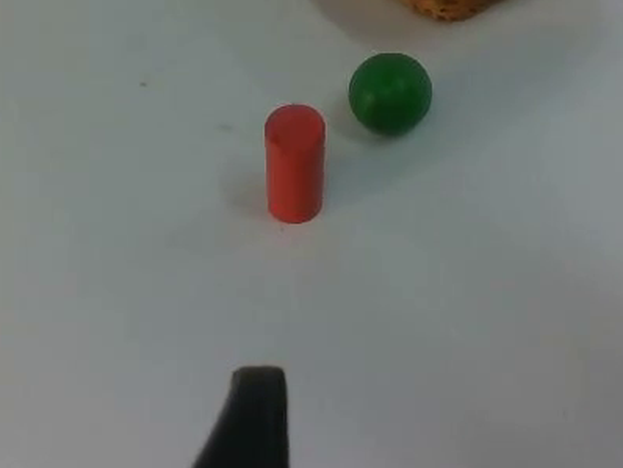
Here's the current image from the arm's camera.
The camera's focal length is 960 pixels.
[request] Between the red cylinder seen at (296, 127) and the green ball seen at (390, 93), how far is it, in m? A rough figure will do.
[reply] ~0.07 metres
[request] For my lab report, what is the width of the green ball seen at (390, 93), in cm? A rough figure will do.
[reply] ~4 centimetres
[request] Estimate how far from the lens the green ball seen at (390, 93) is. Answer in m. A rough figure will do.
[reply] ~0.51 metres
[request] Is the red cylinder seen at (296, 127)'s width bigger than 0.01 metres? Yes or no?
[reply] Yes
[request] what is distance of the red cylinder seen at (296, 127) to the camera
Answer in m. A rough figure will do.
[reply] ~0.46 metres
